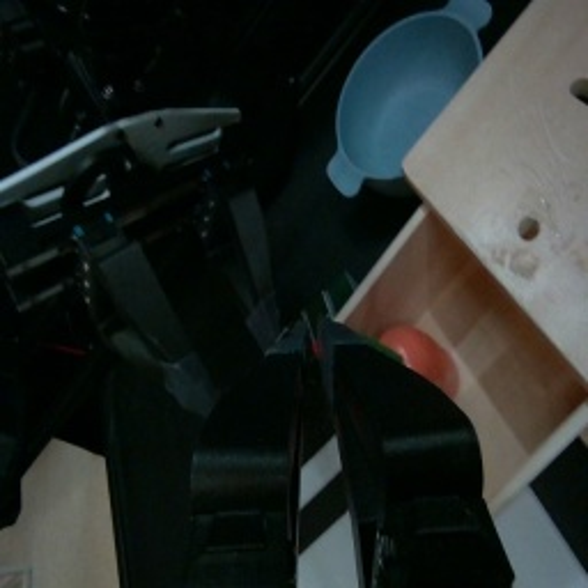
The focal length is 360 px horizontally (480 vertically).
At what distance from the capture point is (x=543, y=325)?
158mm

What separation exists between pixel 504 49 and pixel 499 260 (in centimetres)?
9.5

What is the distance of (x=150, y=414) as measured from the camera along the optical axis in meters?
0.452

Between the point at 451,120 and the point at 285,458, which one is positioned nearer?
the point at 285,458

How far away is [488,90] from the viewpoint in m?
0.197

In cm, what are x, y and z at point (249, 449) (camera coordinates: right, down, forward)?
(-0.9, 2.3, 7.3)

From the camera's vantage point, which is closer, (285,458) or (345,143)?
(285,458)

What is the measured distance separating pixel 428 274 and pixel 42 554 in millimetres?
2285

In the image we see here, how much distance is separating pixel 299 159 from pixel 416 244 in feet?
0.756

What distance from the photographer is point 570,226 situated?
0.161 m

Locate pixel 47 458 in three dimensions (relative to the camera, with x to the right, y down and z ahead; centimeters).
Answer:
(-141.0, 69.8, 204.0)

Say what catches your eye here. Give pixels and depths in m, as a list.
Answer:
- blue scoop (409, 93): 0.344 m

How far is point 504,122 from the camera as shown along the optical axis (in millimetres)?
188

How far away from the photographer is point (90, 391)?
53.4cm

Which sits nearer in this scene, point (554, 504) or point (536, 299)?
point (536, 299)

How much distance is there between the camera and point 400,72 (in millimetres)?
340

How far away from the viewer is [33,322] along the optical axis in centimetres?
65.2

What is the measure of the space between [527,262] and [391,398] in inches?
4.86
